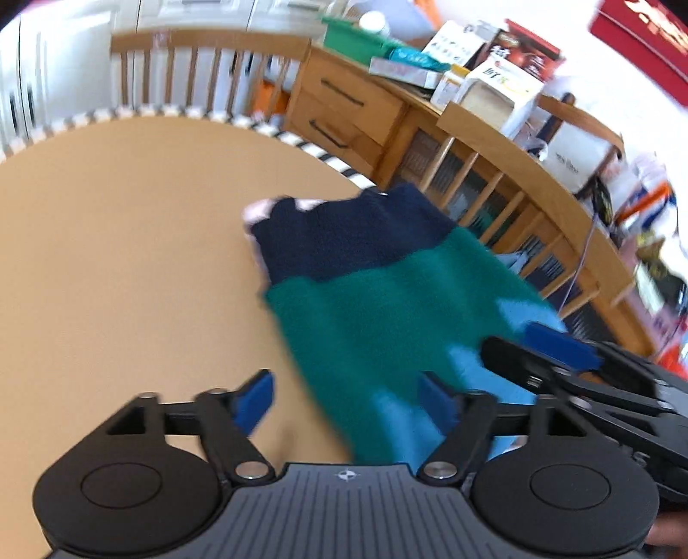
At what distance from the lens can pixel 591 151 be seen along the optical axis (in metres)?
0.440

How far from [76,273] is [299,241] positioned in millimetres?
210

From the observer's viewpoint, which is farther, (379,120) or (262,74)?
(262,74)

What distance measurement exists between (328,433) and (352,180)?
12.42 inches

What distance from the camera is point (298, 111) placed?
86.3cm

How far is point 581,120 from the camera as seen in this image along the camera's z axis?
421 millimetres

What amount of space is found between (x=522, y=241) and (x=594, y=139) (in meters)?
0.277

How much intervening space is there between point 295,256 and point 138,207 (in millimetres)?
190

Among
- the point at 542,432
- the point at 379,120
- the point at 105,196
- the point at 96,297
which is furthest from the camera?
the point at 379,120

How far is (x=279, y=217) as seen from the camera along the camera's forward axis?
0.260m

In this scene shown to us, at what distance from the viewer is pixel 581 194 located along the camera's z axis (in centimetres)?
48.7

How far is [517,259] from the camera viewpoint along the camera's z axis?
0.516m

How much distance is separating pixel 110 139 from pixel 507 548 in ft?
1.750

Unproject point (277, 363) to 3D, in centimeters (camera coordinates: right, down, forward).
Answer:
(-5.2, 4.8, 23.2)

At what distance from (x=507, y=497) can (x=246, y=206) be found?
334 mm

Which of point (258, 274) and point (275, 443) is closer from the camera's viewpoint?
point (275, 443)

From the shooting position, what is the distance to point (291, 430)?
0.678ft

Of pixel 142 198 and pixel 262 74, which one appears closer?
pixel 142 198

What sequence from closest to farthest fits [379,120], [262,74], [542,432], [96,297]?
1. [542,432]
2. [96,297]
3. [379,120]
4. [262,74]

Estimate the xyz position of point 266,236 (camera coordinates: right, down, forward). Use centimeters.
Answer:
(-6.7, -5.2, 25.9)

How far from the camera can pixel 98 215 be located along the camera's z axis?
0.250 metres

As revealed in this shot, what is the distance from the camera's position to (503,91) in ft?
1.490

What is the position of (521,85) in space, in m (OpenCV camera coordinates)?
(0.329, -0.403, 0.437)
